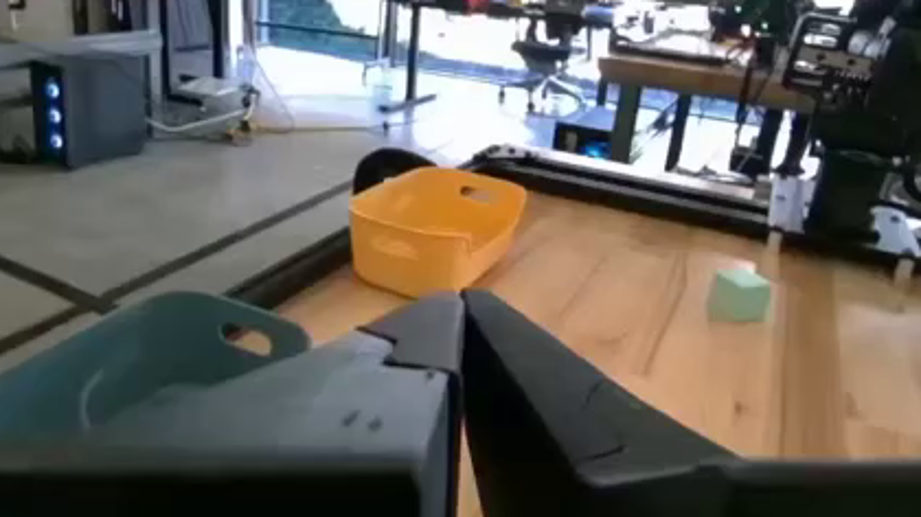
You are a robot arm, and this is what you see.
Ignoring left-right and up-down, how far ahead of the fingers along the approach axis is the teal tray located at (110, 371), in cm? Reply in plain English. In the pointing direction, the distance still to close between the jaws and the teal tray located at (110, 371) is 20.9 cm.
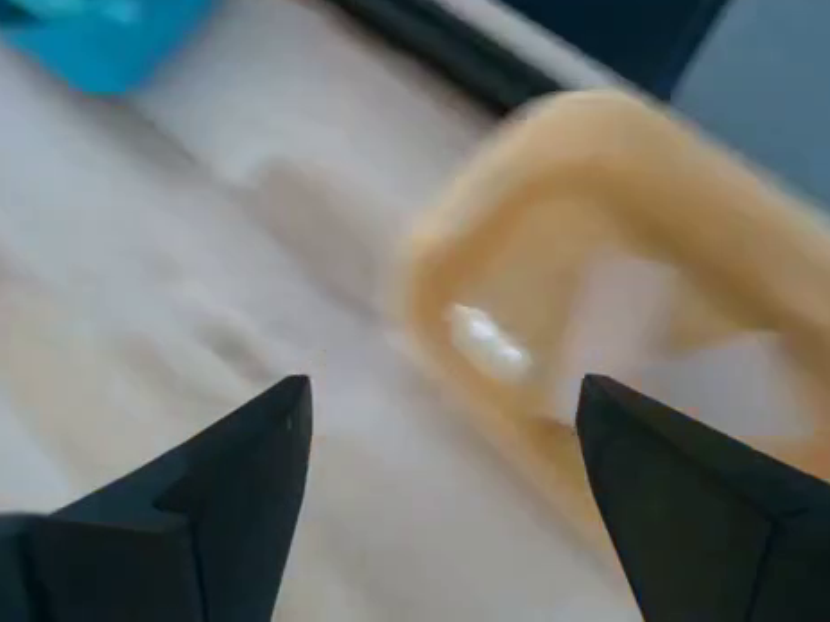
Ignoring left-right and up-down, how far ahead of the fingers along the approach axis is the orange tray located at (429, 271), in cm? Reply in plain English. In the pointing direction, the distance still to close between the jaws and the orange tray located at (429, 271) is 9.8 cm.
